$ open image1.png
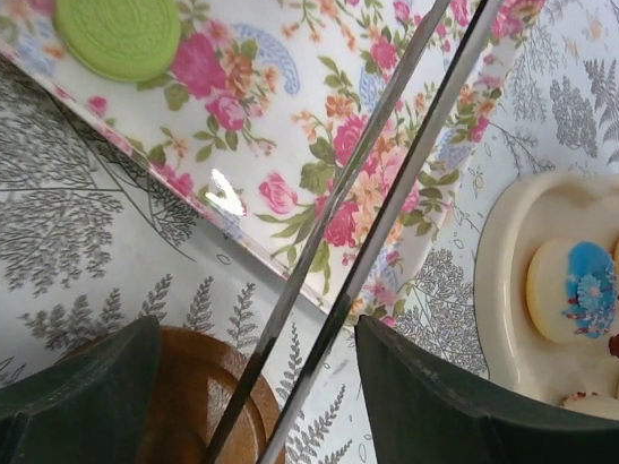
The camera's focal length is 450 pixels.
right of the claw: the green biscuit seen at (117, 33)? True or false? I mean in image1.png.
false
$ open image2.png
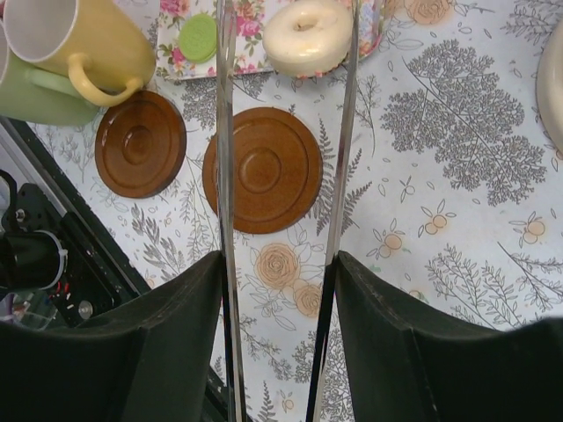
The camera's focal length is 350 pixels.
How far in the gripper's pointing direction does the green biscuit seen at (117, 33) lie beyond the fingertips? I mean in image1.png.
8.5 cm
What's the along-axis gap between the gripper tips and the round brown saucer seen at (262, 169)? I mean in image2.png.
14.1 cm
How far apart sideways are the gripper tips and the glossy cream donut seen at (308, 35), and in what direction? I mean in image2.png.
right: 2.0 cm
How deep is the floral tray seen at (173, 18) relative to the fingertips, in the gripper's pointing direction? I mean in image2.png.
28.7 cm
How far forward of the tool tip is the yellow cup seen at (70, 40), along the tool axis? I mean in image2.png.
18.6 cm
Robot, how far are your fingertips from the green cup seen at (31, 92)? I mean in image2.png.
29.7 cm
